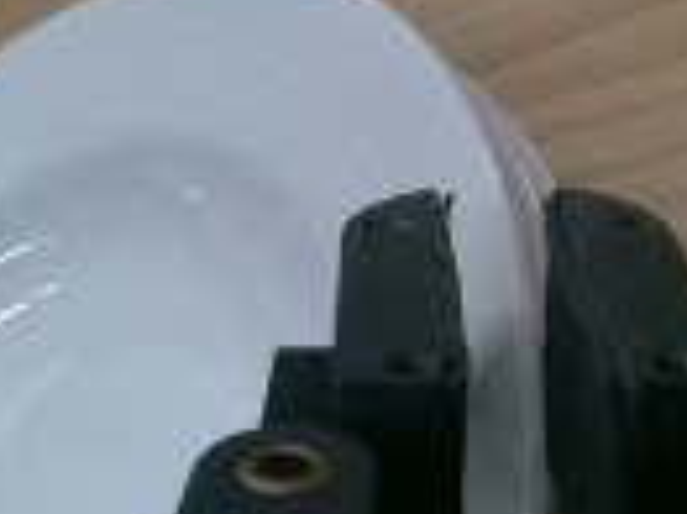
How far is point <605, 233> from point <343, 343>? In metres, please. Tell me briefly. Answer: The vector from point <605, 233> to point <343, 343> has a length of 0.03 m.
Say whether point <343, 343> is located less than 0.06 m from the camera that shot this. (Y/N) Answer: N
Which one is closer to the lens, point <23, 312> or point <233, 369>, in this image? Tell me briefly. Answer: From the camera's viewpoint, the closer of point <23, 312> and point <233, 369> is point <233, 369>.
